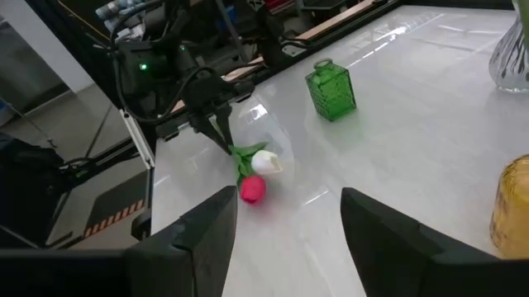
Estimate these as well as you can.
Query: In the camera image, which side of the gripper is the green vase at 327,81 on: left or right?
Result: right
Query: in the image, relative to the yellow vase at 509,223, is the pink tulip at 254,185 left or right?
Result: left
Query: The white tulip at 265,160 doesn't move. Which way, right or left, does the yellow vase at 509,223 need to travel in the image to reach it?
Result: left
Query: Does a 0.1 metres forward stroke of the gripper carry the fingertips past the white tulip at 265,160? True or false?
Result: false
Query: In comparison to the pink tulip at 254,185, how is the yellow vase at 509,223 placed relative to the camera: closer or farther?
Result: closer
